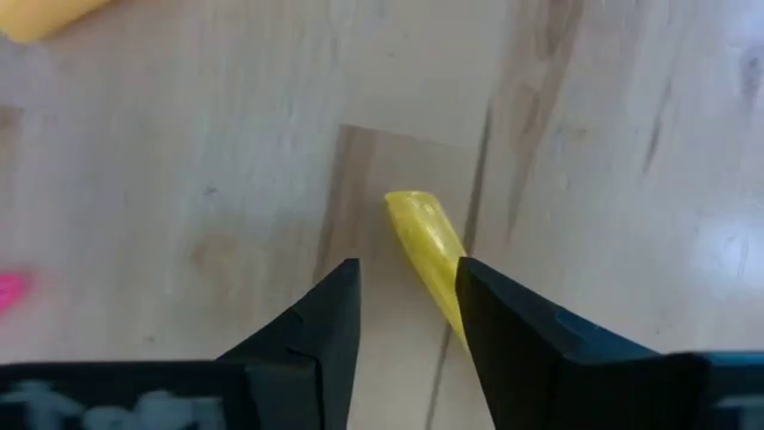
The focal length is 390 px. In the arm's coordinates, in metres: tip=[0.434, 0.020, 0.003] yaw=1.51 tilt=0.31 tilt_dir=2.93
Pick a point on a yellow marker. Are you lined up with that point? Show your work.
Yellow marker: at (427, 237)
Spot straight below the gripper: (412, 269)
Offset right in the image: about 0.003 m
Offset up in the image: about 0.011 m
Image right, in the arm's axes = (cos(yaw), sin(yaw)) = (cos(1.51), sin(1.51)) = (0.061, 0.998)
Image up, in the arm's axes = (-sin(yaw), cos(yaw)) = (-0.998, 0.061)
Move = offset right * image right + offset up * image up = 0.003 * (0.061, 0.998) + 0.011 * (-0.998, 0.061) = (-0.011, 0.004) m
Target = tip + move = (0.434, 0.020) + (-0.011, 0.004) = (0.423, 0.024) m
Distance to move = sqrt((-0.011)^2 + 0.004^2) = 0.012 m
Lined up (within 0.02 m)? 0.012 < 0.02, so yes
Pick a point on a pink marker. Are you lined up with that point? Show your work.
Pink marker: at (19, 278)
Spot straight below the gripper: (412, 269)
Offset right in the image: about -0.115 m
Offset up in the image: about -0.001 m
Image right, in the arm's axes = (cos(yaw), sin(yaw)) = (cos(1.51), sin(1.51)) = (0.061, 0.998)
Image up, in the arm's axes = (-sin(yaw), cos(yaw)) = (-0.998, 0.061)
Move = offset right * image right + offset up * image up = -0.115 * (0.061, 0.998) + (-0.001) * (-0.998, 0.061) = (-0.006, -0.115) m
Target = tip + move = (0.434, 0.020) + (-0.006, -0.115) = (0.428, -0.095) m
Distance to move = sqrt((-0.006)^2 + (-0.115)^2) = 0.115 m
Lined up (within 0.02 m)? 0.115 >= 0.02, so no
